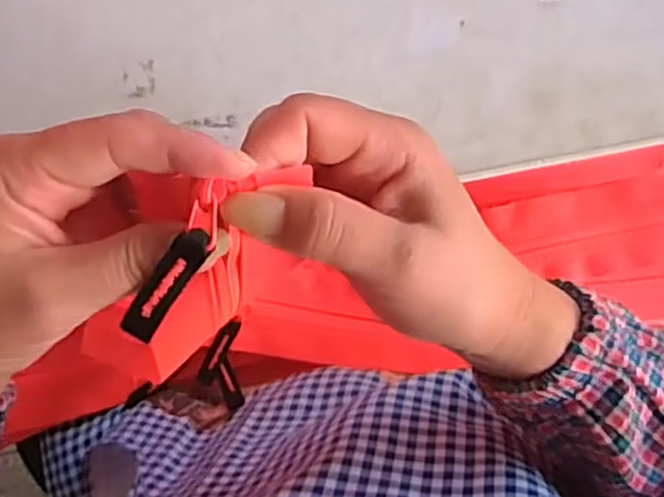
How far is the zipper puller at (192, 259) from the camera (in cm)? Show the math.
Endpoints: (204, 230), (130, 336)
Actual span ≈ 4.2 cm
Span in the image = √((204 - 130)² + (336 - 230)²) = 129 px
Focal length ≈ 700 px
Distance from the camera = focal length × actual span / span in the image = 700 × 4.2 / 129 = 22.8 cm
